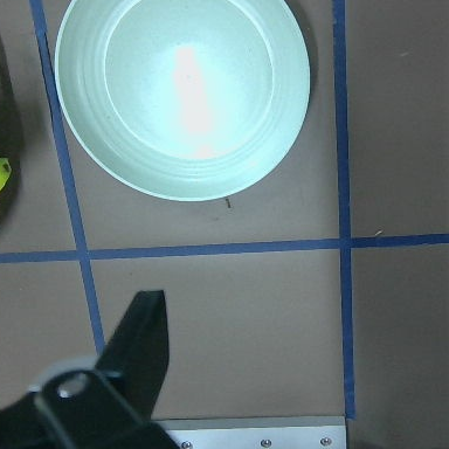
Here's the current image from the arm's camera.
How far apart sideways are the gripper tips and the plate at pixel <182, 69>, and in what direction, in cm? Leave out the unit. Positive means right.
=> -10.5
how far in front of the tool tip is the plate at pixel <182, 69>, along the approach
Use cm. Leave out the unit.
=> 29.3
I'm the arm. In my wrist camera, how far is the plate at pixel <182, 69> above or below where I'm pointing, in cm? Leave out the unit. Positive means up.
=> 5.7
